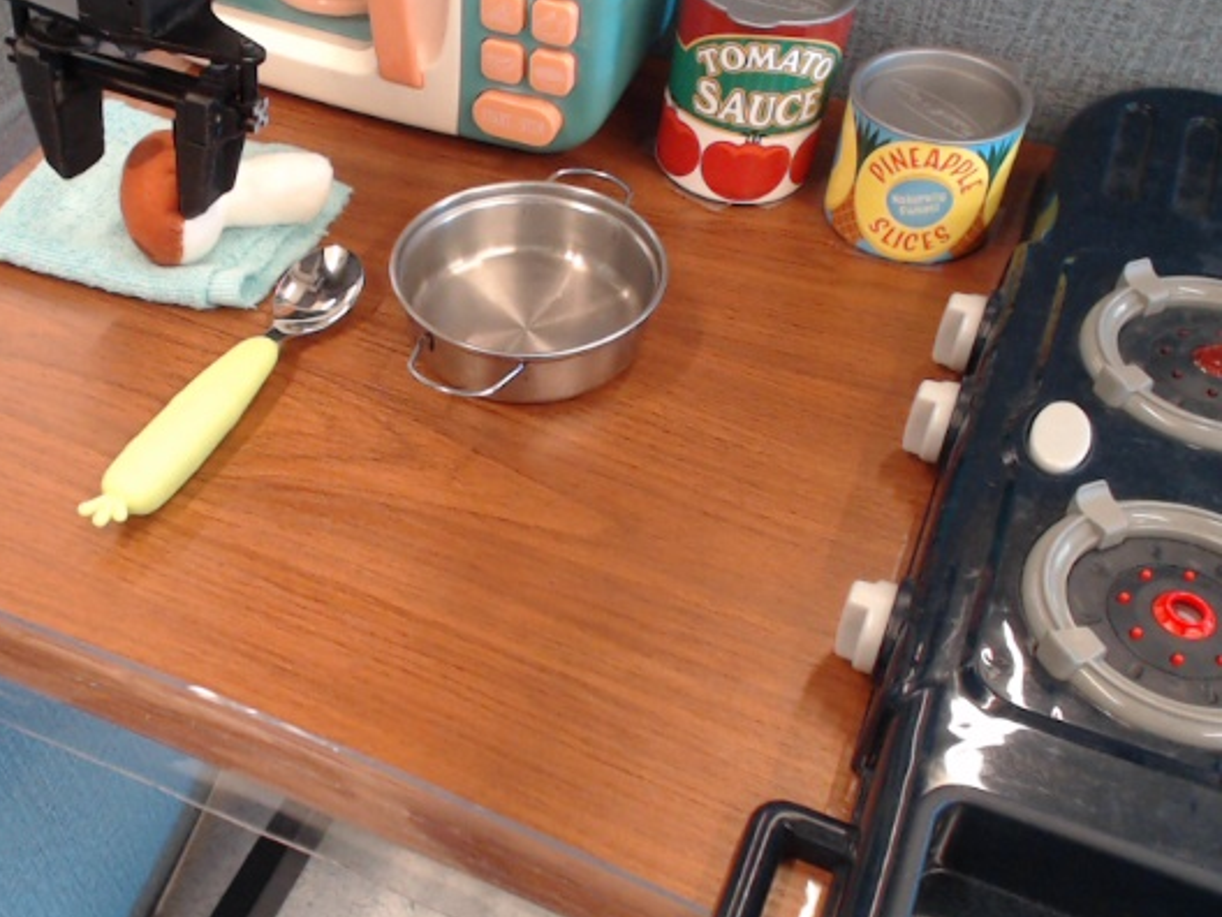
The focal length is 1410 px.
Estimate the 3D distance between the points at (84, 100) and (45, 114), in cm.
1.9
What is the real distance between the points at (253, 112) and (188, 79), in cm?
2.9
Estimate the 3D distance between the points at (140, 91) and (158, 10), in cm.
3.3
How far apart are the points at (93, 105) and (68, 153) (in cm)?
2.2
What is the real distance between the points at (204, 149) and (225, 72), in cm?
2.7
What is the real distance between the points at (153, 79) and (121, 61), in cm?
1.8
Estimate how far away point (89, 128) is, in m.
0.532
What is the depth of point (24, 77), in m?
0.504
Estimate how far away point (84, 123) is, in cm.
52.8
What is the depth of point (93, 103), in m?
0.530
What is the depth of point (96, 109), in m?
0.532
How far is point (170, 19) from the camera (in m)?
0.486
